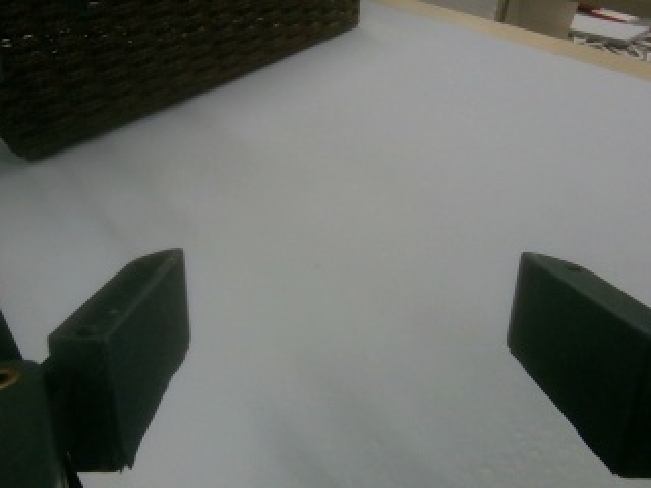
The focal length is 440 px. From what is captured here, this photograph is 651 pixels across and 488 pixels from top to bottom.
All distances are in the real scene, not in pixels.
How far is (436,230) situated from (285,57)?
0.900 feet

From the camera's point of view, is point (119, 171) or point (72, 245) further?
point (119, 171)

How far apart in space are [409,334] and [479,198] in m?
0.12

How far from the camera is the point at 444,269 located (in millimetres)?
244

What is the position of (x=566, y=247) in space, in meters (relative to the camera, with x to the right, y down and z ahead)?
(0.137, 0.002, 0.255)

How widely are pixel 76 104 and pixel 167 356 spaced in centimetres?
31.5

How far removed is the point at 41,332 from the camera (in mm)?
221

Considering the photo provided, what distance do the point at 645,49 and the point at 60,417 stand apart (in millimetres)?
2507

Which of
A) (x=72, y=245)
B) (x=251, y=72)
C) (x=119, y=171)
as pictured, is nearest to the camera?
(x=72, y=245)

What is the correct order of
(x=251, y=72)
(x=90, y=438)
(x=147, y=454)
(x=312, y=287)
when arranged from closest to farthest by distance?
(x=90, y=438) < (x=147, y=454) < (x=312, y=287) < (x=251, y=72)

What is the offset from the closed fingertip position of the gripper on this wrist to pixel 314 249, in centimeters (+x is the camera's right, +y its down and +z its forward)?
(-1.1, -0.4, 14.4)

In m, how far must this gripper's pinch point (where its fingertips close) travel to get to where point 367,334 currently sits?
0.11

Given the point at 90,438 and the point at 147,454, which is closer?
the point at 90,438

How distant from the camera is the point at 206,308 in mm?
229

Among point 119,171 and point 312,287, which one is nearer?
point 312,287

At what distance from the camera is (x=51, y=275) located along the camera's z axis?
0.25 meters

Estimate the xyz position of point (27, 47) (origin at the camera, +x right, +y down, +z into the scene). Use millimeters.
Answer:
(-201, -132, 288)

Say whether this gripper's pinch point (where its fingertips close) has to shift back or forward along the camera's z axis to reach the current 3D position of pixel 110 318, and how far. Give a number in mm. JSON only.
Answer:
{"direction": "back", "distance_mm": 44}

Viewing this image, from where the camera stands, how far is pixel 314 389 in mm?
196

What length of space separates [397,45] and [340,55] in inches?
2.47

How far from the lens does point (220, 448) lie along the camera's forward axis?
17.9cm

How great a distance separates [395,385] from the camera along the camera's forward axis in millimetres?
198

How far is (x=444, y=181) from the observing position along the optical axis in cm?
29.8

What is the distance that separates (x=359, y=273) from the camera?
0.797 ft

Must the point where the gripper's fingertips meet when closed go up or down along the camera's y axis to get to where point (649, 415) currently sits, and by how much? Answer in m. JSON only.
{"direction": "down", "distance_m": 0.020}

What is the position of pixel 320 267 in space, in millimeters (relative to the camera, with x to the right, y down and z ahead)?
(-3, 13, 246)

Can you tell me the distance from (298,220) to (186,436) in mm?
139
